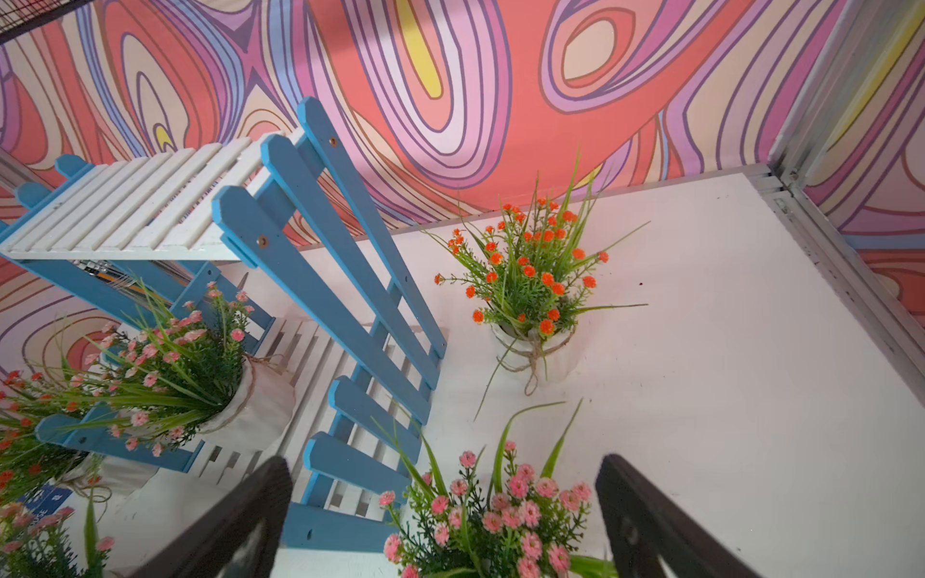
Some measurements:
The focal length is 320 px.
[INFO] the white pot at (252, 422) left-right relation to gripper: left
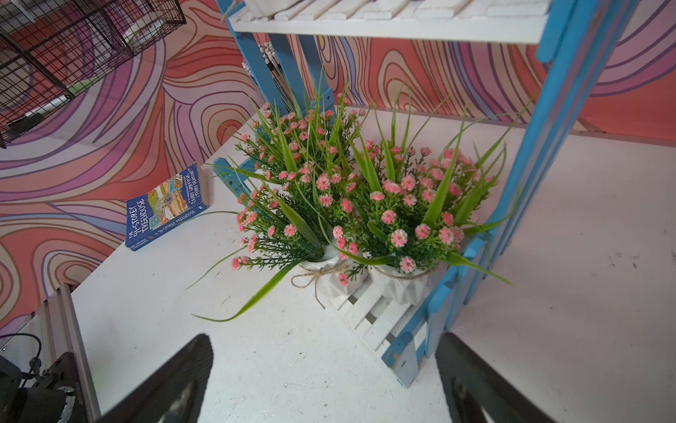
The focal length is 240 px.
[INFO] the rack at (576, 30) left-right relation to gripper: right
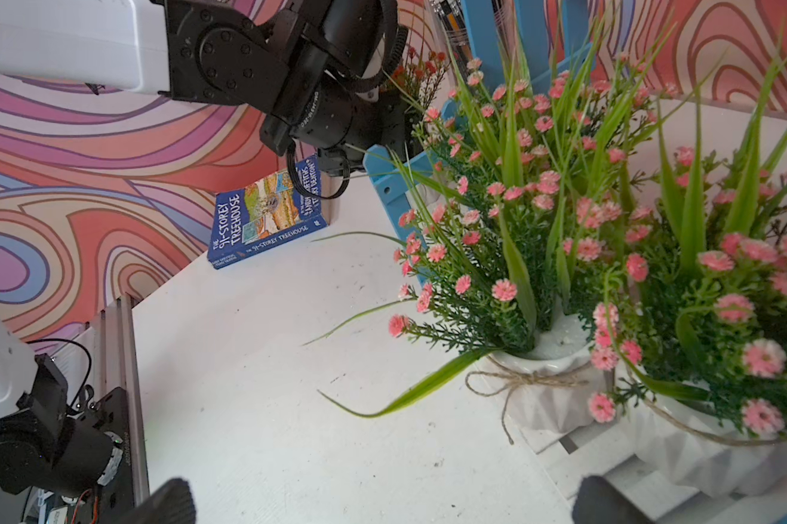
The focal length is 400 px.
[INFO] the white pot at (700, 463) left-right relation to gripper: right
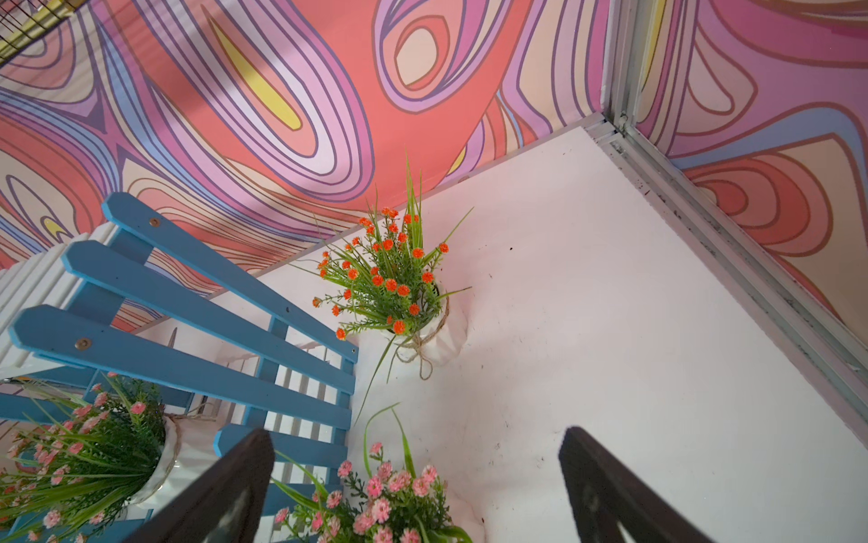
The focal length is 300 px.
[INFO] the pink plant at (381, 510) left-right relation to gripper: left
